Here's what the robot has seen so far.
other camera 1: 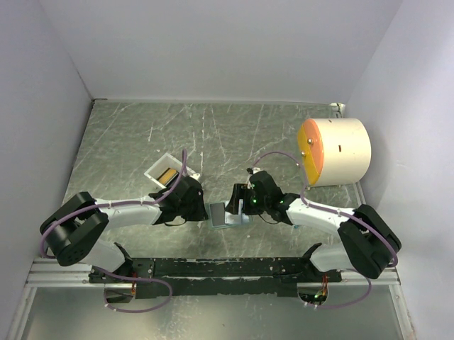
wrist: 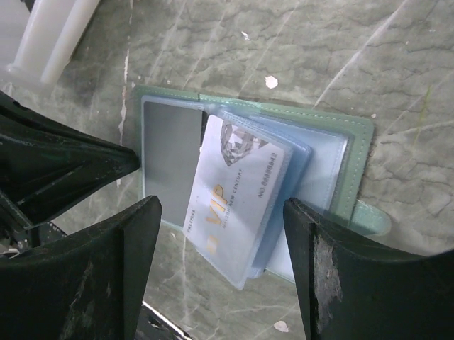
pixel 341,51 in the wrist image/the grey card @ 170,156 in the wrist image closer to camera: Pixel 341,51 in the wrist image
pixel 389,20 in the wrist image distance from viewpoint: 0.12m
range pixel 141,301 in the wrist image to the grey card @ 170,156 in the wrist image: 0.11m
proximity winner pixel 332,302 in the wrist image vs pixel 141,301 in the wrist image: Pixel 332,302 in the wrist image
